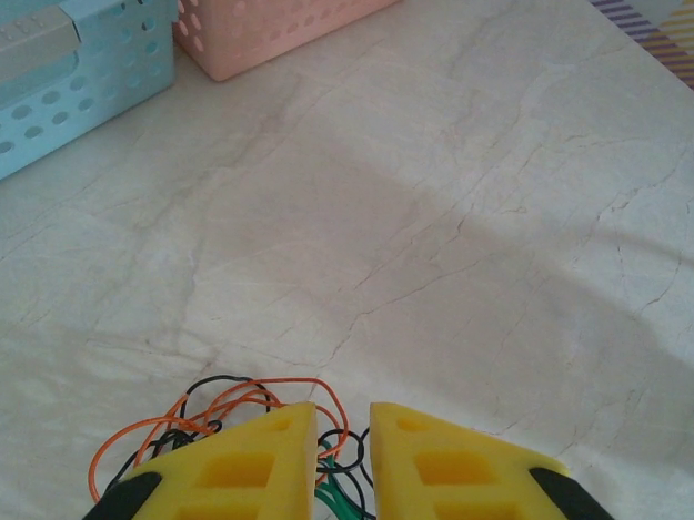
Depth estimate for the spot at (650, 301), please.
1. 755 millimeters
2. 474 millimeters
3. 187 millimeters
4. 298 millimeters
4
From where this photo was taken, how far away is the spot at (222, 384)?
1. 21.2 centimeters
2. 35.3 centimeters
1
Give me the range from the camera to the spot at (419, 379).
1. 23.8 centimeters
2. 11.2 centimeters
1
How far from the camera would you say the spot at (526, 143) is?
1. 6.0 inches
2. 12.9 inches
2
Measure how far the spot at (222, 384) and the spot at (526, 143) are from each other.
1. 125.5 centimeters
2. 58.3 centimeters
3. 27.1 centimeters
3
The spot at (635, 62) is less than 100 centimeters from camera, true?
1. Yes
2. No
1
